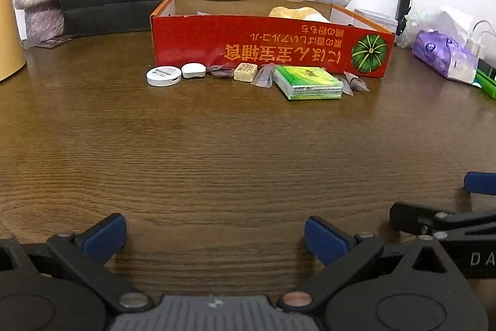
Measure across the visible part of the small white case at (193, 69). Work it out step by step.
Real span ≈ 2.9 cm
Opposite edges: (181, 71), (206, 69)
Span in the image = √((206 − 181)² + (71 − 69)²) = 25 px
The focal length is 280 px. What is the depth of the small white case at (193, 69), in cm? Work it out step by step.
Depth = focal length × real span ÷ span in the image = 280 × 2.9 ÷ 25 = 32.5 cm
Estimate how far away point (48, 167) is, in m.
0.198
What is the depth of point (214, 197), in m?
0.180
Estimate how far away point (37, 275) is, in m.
0.061
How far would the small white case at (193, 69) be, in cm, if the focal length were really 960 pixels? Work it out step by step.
Depth = focal length × real span ÷ span in the image = 960 × 2.9 ÷ 25 = 111.4 cm
